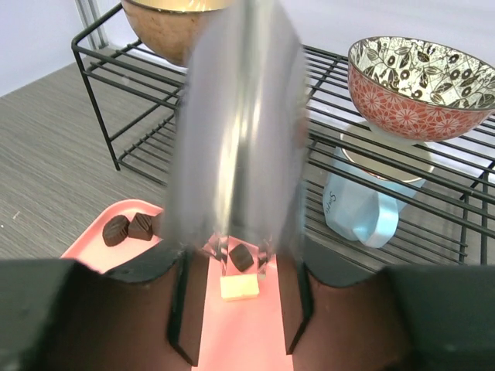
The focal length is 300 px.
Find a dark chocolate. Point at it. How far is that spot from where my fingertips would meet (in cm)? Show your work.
Where the fingertips would meet: pixel (242, 221), depth ≈ 14.9 cm
Dark chocolate: pixel (116, 229), depth ≈ 32.7 cm
Ahead = object depth − fingertip depth = 32.7 − 14.9 = 17.8 cm
Right of the fingertips ≈ -14.0 cm
Down from the fingertips ≈ 3.1 cm
Total distance = √(ahead² + right² + down²) = √(17.8² + (-14.0)² + 3.1²) = 22.9 cm
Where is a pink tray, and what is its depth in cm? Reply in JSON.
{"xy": [243, 330], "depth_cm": 27.8}
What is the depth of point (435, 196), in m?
0.223
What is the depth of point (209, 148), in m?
0.100
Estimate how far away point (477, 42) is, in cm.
35.8
